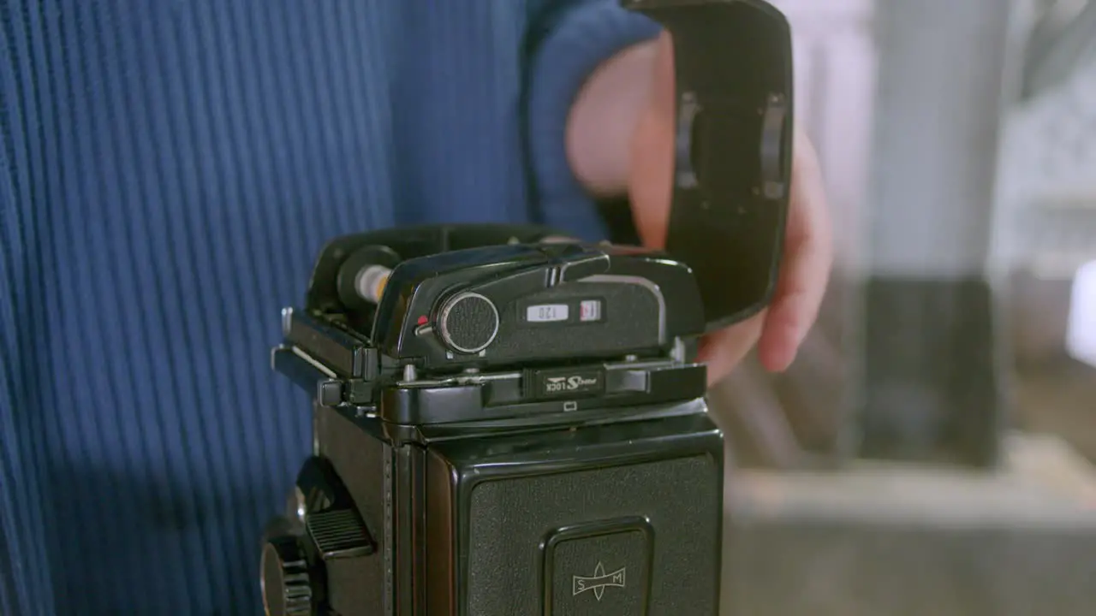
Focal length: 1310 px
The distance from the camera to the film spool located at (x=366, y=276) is 38.6 centimeters.
